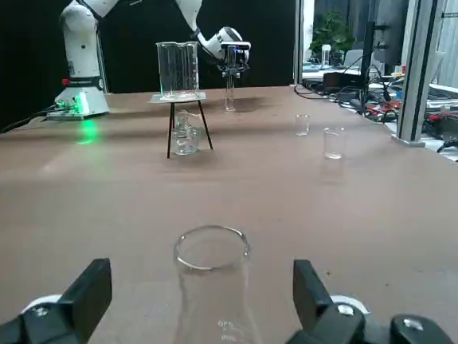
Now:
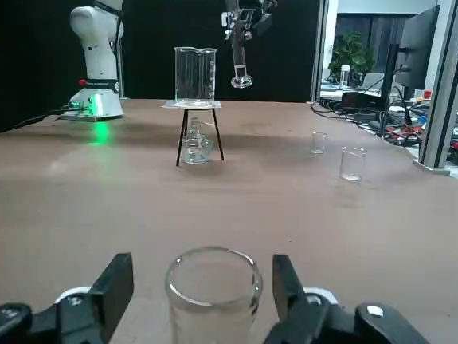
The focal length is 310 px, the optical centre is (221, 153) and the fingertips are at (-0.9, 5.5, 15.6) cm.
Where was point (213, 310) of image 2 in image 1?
[212, 273]
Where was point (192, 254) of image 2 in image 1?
[192, 232]
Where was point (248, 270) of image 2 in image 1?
[240, 243]
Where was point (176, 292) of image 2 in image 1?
[183, 262]
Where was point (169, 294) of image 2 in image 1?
[177, 265]
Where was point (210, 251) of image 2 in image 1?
[207, 229]
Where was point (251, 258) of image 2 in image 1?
[240, 231]
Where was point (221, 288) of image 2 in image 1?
[218, 262]
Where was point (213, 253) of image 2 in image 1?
[209, 230]
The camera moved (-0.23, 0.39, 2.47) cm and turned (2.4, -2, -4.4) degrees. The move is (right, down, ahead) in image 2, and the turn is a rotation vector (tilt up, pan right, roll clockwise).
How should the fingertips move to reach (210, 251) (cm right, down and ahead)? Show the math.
Same point in image 1: (207, 229)
Lens distortion: small
Corrected for the turn = (207, 229) rotated by (-2.4, 2, 4.4) degrees = (211, 242)
Parallax in y = 242 - 251 = -9 px, too small to triangulate
Depth by eye ~ 20.5 cm
Right of the camera = (x - centre x) * depth / focal length = (210 - 221) * 20.5 / 310 = -0.7 cm
Down from the camera = (y - centre y) * depth / focal length = (251 - 153) * 20.5 / 310 = 6.5 cm
From the fingertips = (right, down, depth) - fingertips = (-0.7, 6.5, 20.5) - (-0.9, 5.5, 15.6) = (0.2, 1.0, 4.9) cm
Between the fingers? no
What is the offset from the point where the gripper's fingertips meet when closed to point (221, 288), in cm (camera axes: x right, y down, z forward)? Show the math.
Same point in image 1: (218, 262)
Lens distortion: small
Corrected for the turn = (218, 262) rotated by (-2.4, 2, 4.4) degrees = (220, 277)
Parallax in y = 277 - 288 = -11 px
Pixels from centre = 277 - 153 = 124 px
Depth = (focal length * move down - pixels from centre * move ahead) / parallax = (310 * 0.39 - 124 * 2.47) / (-11) = (120.9 - 306.28) / (-11) = -185.38 / (-11) = 16.9 cm
Right of the camera = (x - centre x) * depth / focal length = (221 - 221) * 16.9 / 310 = 0.0 cm
Down from the camera = (y - centre y) * depth / focal length = (288 - 153) * 16.9 / 310 = 7.4 cm
From the fingertips = (right, down, depth) - fingertips = (0.0, 7.4, 16.9) - (-0.9, 5.5, 15.6) = (0.9, 1.9, 1.3) cm
Between the fingers? no
